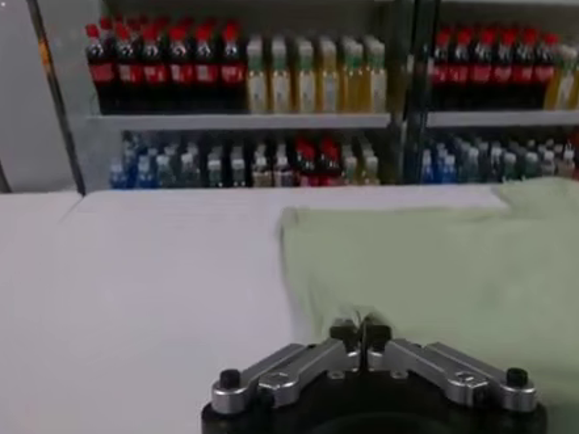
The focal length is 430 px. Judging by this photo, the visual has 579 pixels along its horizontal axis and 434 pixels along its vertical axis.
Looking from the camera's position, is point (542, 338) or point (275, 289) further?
point (275, 289)

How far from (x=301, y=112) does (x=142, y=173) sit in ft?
1.714

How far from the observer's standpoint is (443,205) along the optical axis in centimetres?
61.1

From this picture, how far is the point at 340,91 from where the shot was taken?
4.346ft

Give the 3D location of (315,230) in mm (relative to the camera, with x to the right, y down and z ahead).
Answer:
(34, 17, 547)

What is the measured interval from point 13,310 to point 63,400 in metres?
0.139

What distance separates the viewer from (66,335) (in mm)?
406

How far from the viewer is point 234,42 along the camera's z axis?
1.253 metres

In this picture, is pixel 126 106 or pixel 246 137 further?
pixel 246 137

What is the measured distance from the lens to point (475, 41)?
1.291 meters

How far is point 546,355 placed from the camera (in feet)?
1.150

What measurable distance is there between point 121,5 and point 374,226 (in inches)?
52.26

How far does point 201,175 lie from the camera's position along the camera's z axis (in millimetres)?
1417

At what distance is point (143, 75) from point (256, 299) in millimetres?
1024

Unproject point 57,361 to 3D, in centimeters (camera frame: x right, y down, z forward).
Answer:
(-19.3, 12.1, 37.8)

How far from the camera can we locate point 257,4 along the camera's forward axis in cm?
146.8

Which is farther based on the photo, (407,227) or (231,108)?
(231,108)

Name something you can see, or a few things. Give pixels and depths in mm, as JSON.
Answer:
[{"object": "shirt", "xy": [529, 274], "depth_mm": 456}]
